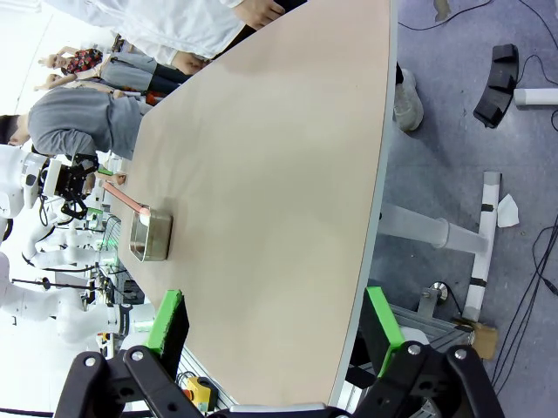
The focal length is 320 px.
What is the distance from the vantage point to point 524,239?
810 mm

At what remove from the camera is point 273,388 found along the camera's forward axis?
13.60 inches

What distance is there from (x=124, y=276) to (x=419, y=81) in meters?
2.174

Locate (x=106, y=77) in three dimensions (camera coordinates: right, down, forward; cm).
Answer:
(-153.2, -121.5, 230.6)

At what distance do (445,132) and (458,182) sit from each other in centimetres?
20.6

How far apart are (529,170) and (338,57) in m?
0.899

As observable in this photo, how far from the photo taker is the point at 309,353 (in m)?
0.311

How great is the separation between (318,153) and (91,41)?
477.0cm

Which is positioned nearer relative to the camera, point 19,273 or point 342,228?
point 342,228

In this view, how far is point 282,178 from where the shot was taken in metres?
0.389

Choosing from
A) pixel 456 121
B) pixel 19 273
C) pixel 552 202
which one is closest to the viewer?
pixel 552 202

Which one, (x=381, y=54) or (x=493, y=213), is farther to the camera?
(x=493, y=213)

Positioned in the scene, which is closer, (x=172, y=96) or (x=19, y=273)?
(x=172, y=96)

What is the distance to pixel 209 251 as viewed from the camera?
0.515 meters

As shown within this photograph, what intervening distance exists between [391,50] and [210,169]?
1.241 feet

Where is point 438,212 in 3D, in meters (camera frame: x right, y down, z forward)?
(0.580, -0.007, 1.068)

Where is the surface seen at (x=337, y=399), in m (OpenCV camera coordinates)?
(0.059, 0.191, 0.285)

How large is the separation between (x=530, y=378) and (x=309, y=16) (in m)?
1.168

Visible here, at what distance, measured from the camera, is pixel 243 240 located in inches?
17.23

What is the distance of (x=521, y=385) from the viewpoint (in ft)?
2.323

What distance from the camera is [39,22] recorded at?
9.459 feet

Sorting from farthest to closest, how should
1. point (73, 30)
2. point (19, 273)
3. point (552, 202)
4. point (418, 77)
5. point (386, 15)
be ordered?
1. point (73, 30)
2. point (19, 273)
3. point (418, 77)
4. point (552, 202)
5. point (386, 15)

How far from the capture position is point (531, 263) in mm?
781
